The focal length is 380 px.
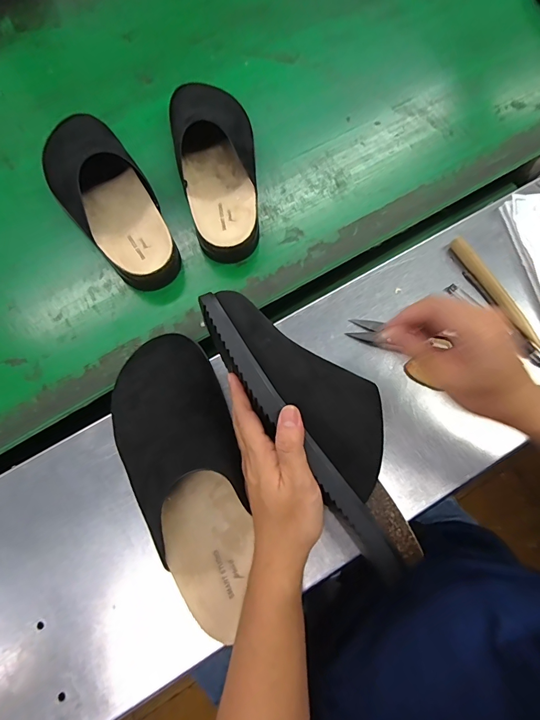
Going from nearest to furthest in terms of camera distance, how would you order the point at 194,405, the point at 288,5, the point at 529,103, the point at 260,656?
the point at 260,656, the point at 194,405, the point at 529,103, the point at 288,5

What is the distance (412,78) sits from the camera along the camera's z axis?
567mm

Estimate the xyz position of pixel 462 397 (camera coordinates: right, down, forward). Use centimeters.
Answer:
(14.4, 2.8, 28.2)

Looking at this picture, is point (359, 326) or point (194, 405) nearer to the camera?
point (194, 405)

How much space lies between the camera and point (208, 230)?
1.519 ft

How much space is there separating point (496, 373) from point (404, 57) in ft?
1.876

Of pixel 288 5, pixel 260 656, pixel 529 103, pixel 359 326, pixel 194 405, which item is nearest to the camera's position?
pixel 260 656

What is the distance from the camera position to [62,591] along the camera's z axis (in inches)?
14.04

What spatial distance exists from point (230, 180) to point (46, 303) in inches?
11.05

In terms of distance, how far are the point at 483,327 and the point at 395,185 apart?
1.090 ft

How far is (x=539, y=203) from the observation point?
1.513ft

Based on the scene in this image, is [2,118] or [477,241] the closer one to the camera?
[477,241]

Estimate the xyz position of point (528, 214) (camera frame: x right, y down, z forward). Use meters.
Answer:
(0.315, -0.177, 0.461)

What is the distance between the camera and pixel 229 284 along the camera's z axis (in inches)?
18.47

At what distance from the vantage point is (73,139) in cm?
48.4

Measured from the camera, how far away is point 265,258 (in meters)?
0.484

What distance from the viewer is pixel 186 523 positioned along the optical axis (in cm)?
34.6

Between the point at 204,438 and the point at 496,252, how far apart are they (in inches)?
15.99

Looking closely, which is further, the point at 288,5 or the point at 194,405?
the point at 288,5

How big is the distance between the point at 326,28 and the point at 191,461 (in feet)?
2.316

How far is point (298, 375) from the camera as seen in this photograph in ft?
0.993

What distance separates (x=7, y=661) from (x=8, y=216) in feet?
1.698

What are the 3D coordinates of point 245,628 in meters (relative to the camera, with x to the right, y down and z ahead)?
(-0.018, 0.197, 0.278)
